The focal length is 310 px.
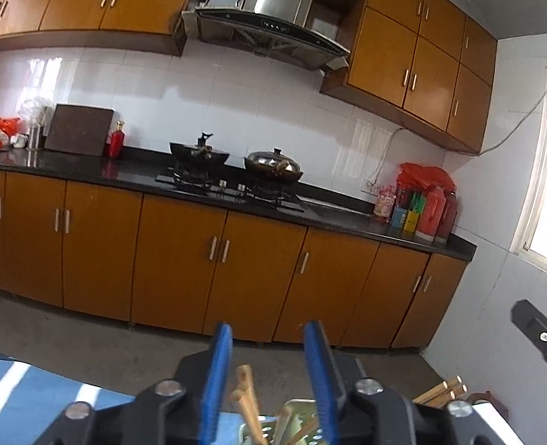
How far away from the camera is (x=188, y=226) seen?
134.8 cm

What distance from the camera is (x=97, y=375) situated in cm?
105.9

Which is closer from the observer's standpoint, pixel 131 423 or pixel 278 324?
pixel 131 423

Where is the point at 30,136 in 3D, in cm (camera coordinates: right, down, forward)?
(-153.9, -60.5, 145.3)

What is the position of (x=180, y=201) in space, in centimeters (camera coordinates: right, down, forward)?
(-41.0, -9.6, 131.2)

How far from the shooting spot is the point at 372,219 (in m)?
1.974

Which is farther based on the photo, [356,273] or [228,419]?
[356,273]

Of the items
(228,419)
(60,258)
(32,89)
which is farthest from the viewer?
(32,89)

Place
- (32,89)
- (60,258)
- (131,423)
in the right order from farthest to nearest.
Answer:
(32,89) → (60,258) → (131,423)

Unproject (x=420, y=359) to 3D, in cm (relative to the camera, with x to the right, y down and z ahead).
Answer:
(107.3, 95.9, 186.6)

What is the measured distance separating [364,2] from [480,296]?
6.322 ft

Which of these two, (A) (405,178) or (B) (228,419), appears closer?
(B) (228,419)

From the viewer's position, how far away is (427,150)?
214.2cm

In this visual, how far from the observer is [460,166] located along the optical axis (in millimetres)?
2003

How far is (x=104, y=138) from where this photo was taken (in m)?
1.616

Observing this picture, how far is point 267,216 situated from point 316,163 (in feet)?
2.493

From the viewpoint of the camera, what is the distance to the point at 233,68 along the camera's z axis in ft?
5.711

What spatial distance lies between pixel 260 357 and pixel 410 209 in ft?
4.679

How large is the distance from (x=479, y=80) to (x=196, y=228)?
2139 millimetres

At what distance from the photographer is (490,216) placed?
1658 mm

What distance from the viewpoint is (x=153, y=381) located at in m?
1.151

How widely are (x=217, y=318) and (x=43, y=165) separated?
3.970 ft

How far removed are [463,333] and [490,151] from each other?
4.118ft
